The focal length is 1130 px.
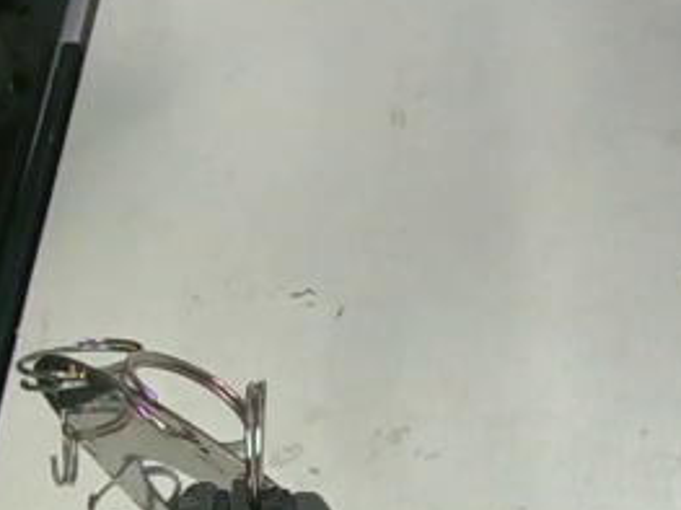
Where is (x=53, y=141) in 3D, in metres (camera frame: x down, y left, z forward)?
(-0.046, 0.119, 0.465)

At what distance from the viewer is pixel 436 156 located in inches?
16.62

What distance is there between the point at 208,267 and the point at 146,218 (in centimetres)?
3.7

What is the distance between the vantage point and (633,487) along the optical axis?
1.106 ft

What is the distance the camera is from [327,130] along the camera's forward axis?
1.443 ft

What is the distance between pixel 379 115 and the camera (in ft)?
1.44

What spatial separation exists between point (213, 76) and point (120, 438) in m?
0.31

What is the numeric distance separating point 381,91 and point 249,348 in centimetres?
12.0

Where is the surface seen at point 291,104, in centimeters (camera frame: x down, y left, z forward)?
(-5.8, 2.0, 45.1)

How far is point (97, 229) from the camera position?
1.424 ft

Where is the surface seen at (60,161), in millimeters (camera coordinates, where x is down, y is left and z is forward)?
(-37, 114, 459)

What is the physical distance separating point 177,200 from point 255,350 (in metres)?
0.08

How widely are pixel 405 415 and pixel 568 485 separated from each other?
0.186 feet

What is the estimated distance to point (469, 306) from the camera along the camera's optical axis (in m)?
0.38

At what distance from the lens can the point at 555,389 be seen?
36.0 cm

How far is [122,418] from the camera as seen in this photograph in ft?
0.58

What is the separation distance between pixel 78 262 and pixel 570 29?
0.680 ft

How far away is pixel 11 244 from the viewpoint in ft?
1.43
